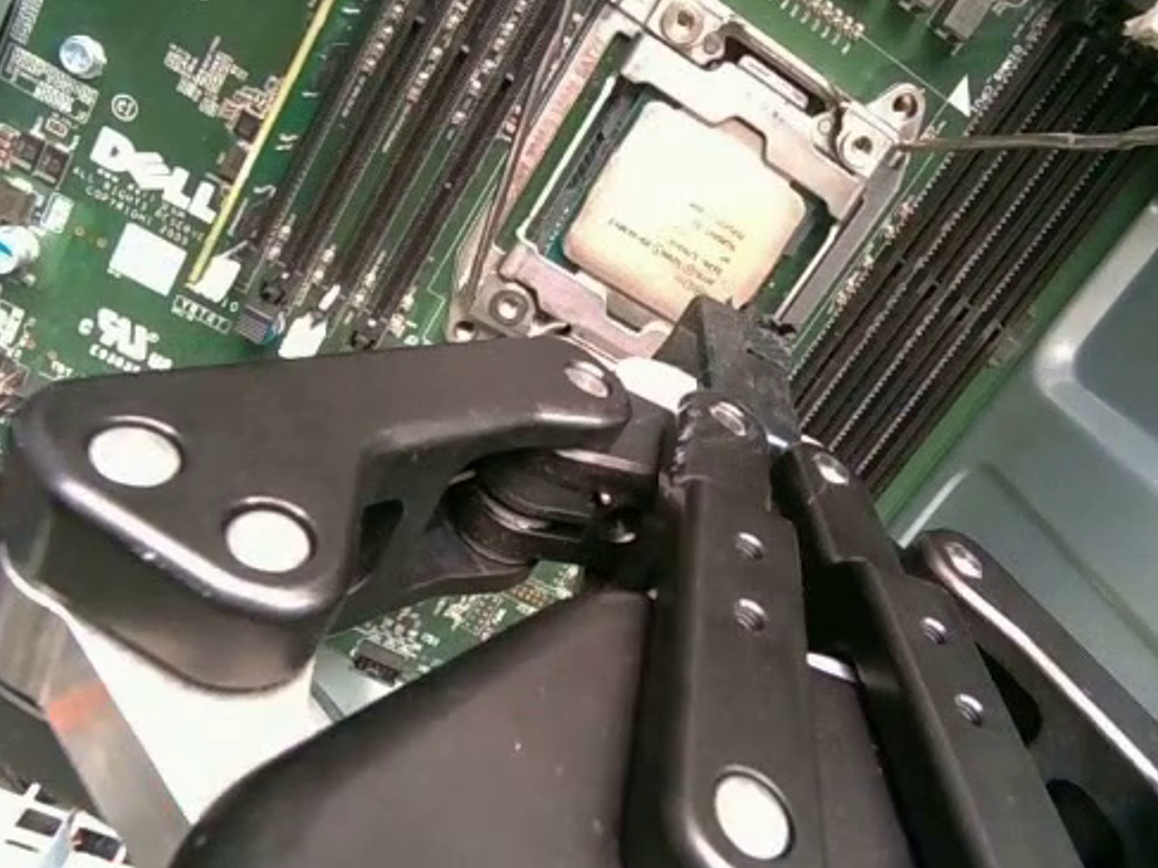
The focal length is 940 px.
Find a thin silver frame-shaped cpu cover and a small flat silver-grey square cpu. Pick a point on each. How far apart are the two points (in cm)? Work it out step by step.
Thin silver frame-shaped cpu cover: at (655, 24), depth ≈ 18.9 cm
Small flat silver-grey square cpu: at (681, 229), depth ≈ 20.3 cm
Difference across the image ≈ 3.9 cm
Depth difference = 20.3 − 18.9 = 1.4 cm
Straight-line distance = √(difference across the image² + depth difference²) = √(3.9² + 1.4²) = 4.1 cm
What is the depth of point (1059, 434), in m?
0.209
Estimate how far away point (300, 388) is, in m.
0.086
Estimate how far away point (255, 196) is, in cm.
17.9
